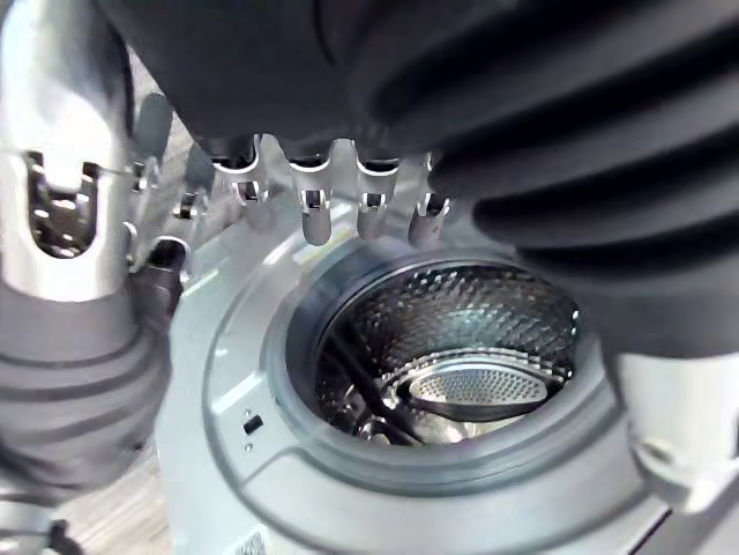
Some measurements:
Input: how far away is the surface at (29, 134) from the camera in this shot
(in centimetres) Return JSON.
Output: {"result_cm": 9.8}
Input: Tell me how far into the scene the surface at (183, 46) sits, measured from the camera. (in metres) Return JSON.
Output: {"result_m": 0.064}
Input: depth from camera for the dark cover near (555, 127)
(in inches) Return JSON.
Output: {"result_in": 2.0}
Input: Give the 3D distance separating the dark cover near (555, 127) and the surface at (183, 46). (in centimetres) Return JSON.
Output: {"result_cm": 6.7}
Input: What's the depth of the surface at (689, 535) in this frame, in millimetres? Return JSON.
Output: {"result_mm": 177}
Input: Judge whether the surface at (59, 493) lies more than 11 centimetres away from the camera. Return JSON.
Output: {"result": true}
